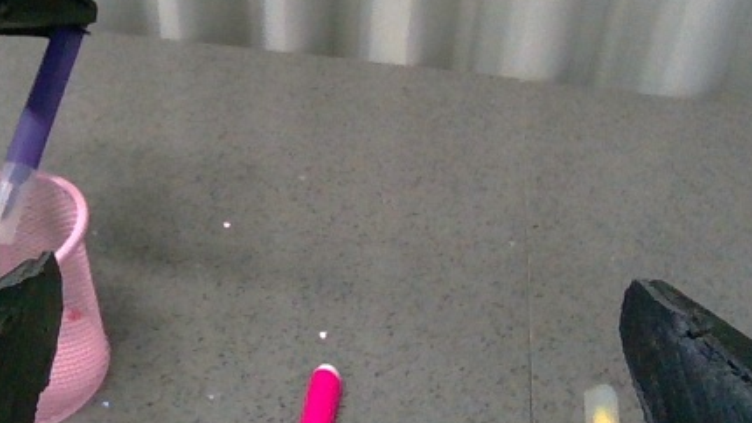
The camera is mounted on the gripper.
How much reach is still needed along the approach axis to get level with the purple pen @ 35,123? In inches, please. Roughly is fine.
8in.
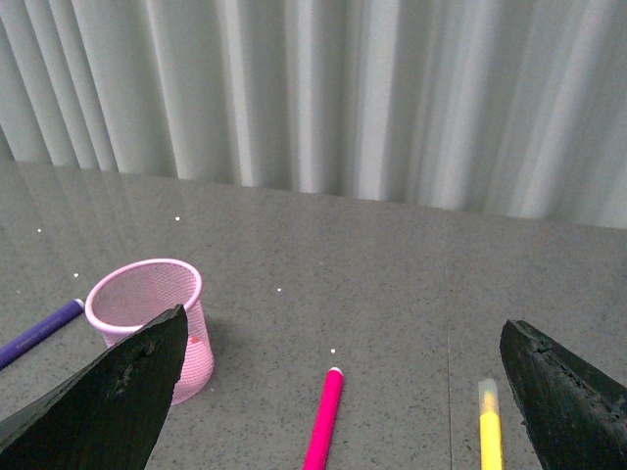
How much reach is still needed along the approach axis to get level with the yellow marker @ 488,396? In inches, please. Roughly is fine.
6in.
